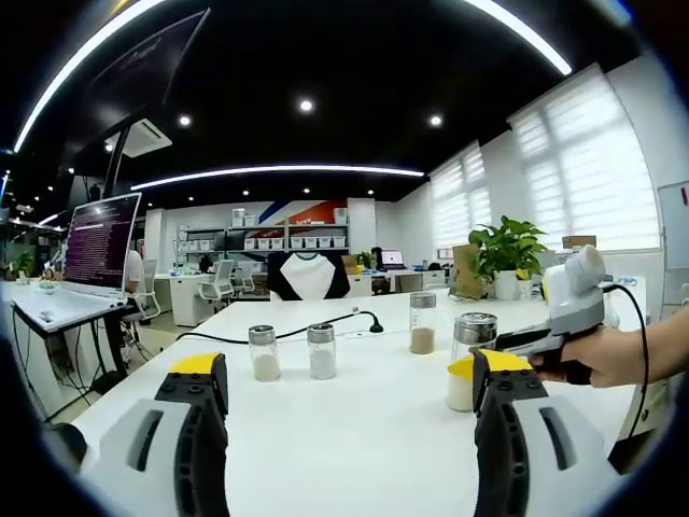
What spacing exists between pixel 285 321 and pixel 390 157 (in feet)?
12.780

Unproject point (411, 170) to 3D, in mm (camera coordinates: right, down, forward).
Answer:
(1104, -1586, 3923)

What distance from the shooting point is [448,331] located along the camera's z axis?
0.531 metres

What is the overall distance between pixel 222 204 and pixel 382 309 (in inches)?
222.72

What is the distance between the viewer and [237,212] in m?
4.718

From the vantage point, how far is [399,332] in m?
0.569

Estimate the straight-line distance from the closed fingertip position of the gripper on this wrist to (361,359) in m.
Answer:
0.326

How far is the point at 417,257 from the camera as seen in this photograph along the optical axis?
4924mm

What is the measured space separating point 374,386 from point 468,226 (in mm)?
3471

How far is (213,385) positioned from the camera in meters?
0.074

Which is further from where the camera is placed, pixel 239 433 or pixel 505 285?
pixel 505 285

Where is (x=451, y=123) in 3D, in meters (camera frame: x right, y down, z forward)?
(1.446, -1.932, 2.668)

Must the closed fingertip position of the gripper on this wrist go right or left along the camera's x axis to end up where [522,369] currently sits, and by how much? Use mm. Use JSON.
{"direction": "right", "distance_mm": 80}

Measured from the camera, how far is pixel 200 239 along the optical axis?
187.53 inches

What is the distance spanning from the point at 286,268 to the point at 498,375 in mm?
1197

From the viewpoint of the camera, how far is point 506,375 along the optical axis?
0.235ft

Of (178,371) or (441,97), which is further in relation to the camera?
(441,97)

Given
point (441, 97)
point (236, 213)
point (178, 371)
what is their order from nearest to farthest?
point (178, 371), point (441, 97), point (236, 213)

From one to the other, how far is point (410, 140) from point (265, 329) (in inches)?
146.93

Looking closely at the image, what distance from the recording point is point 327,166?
3633 millimetres

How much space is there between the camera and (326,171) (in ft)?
14.938

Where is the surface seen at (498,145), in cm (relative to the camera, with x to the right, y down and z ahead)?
(196.9, -147.5, 231.4)

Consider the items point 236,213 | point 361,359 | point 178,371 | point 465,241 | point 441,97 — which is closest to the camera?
point 178,371

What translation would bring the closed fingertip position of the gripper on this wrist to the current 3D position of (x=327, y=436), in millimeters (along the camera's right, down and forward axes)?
(-25, 148, 65)

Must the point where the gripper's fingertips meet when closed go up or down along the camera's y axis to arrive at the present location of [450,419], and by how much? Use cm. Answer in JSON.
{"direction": "down", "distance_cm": 14.4}

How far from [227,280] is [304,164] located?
94.29 inches

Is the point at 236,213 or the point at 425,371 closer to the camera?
the point at 425,371
